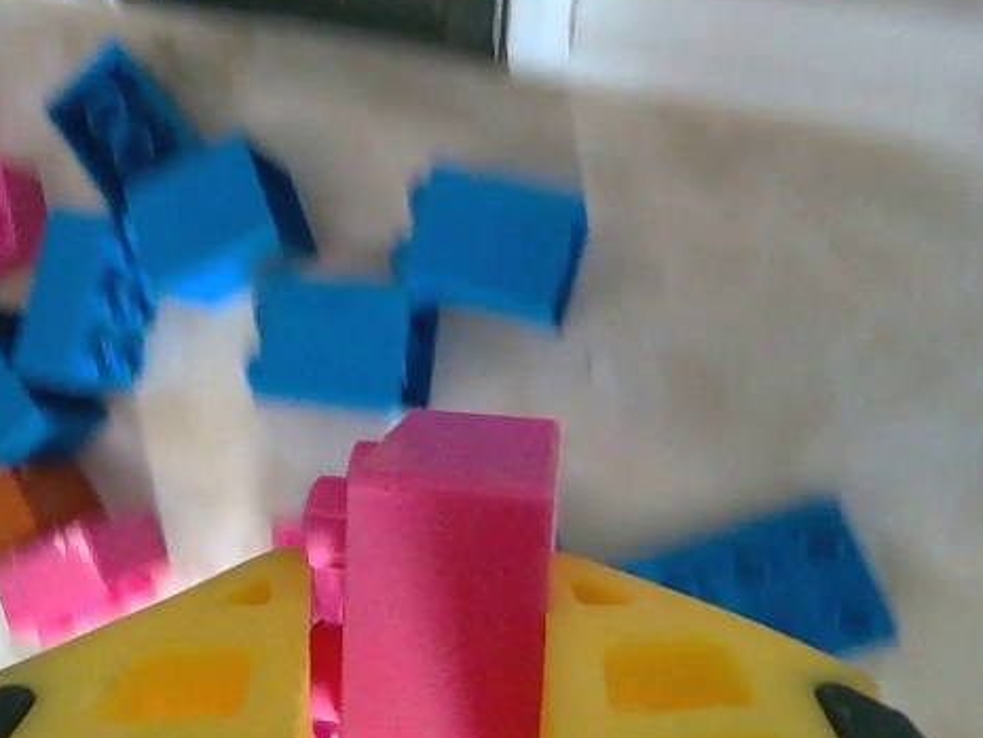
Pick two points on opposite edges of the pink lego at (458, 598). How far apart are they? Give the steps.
True size ≈ 1.8 cm
Edges: (343, 594), (546, 602)
Size in the image = √((546 − 343)² + (602 − 594)²) = 203 px
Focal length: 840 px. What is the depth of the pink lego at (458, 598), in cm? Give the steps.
Depth = focal length × true size ÷ size in the image = 840 × 1.8 ÷ 203 = 7.4 cm
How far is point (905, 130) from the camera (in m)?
0.181
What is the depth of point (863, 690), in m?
0.061
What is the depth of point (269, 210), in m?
0.216
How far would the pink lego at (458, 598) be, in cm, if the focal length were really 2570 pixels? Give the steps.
Depth = focal length × true size ÷ size in the image = 2570 × 1.8 ÷ 203 = 22.8 cm
